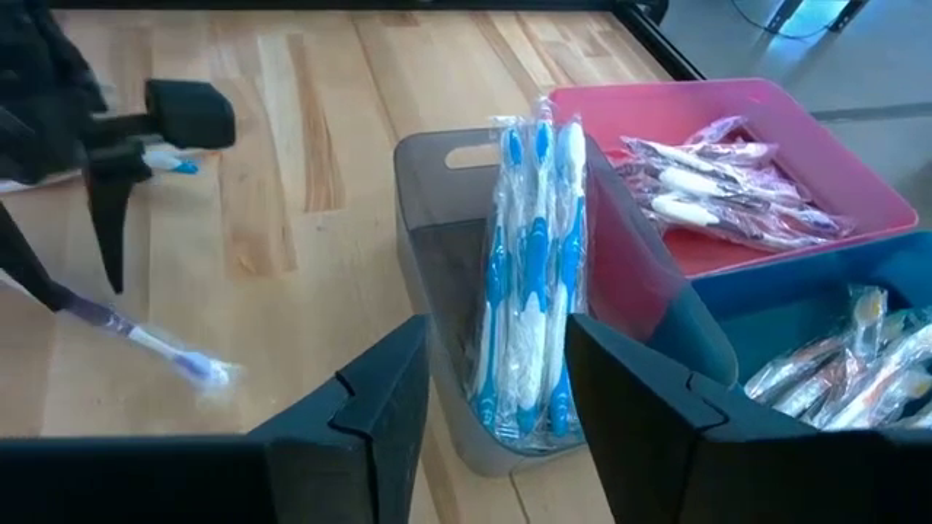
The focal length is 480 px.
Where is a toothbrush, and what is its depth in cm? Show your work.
Pixel: (532, 318)
Opposite edges: (523, 434), (543, 117)
Apparent span = √((543 - 523)² + (434 - 117)²) = 318 px
Physical span ≈ 18.2 cm
Distance = focal length · physical span / apparent span = 480 · 18.2 / 318 = 27.5 cm
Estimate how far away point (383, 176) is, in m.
0.376
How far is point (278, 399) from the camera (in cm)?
26.2
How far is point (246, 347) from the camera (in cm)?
27.6
